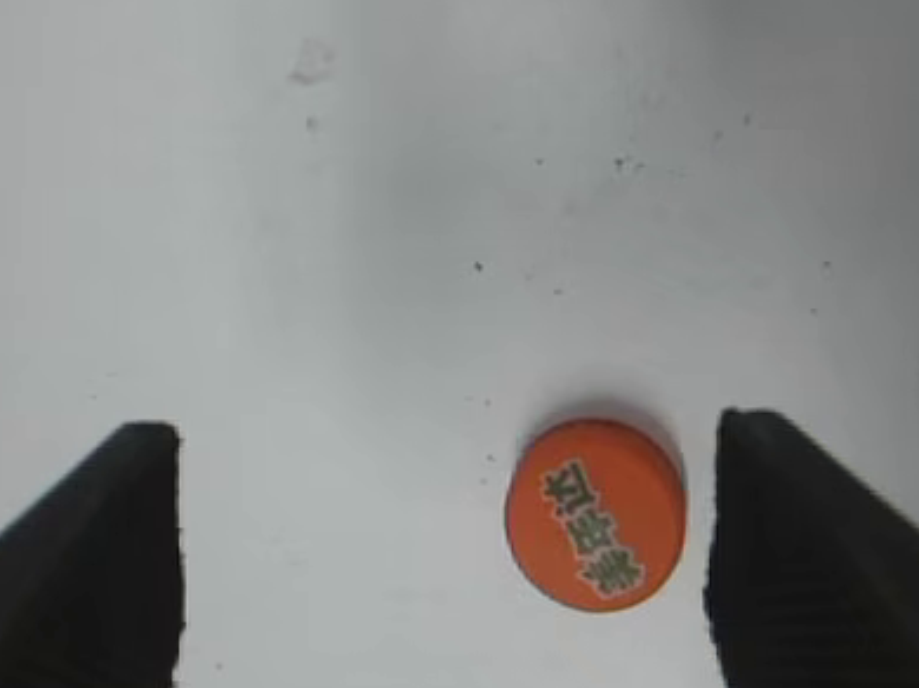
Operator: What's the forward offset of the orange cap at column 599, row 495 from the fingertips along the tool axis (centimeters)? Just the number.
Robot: 3.9
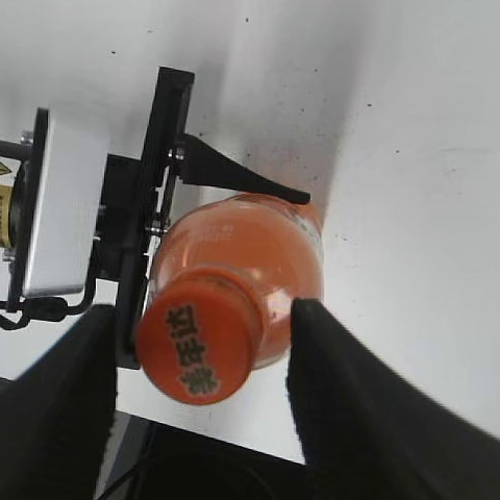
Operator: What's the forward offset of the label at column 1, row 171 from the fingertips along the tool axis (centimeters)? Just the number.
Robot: 13.6
